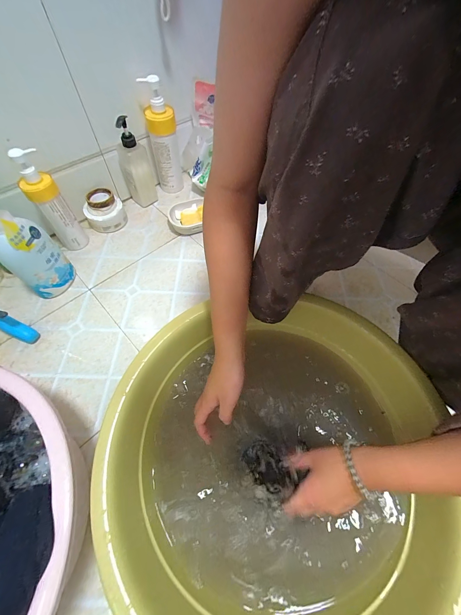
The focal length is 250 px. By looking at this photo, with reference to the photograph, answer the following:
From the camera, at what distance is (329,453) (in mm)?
344

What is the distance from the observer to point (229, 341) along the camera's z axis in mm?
327

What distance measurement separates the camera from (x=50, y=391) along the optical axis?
49.8cm

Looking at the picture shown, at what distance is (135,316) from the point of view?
0.585m

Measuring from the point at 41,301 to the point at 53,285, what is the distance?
6.3 centimetres

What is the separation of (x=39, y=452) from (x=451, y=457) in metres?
0.473

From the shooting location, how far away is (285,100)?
0.178m

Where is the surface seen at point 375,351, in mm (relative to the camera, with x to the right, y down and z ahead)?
(228, 70, 395)

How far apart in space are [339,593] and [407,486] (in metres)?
0.163

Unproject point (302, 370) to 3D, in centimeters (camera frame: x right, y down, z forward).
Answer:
(12.5, 11.0, 44.0)

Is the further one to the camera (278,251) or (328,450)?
(328,450)

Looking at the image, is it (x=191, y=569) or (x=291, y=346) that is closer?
(x=191, y=569)

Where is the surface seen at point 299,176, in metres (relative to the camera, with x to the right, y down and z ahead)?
(0.051, -0.098, 0.187)

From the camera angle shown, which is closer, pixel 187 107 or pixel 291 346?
pixel 291 346

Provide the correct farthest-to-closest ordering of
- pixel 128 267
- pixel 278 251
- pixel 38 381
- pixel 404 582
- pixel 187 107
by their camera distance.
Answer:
pixel 187 107 > pixel 128 267 > pixel 38 381 > pixel 404 582 > pixel 278 251

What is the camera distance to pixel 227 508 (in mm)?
341

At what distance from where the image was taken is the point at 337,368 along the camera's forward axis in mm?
440

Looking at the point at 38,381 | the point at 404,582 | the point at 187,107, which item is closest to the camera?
the point at 404,582

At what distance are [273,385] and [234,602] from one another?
0.266 m

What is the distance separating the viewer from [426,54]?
0.141 meters

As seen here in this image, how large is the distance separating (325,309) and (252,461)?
0.867ft

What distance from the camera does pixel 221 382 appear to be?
0.336 metres

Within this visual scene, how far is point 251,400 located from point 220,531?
17.1cm
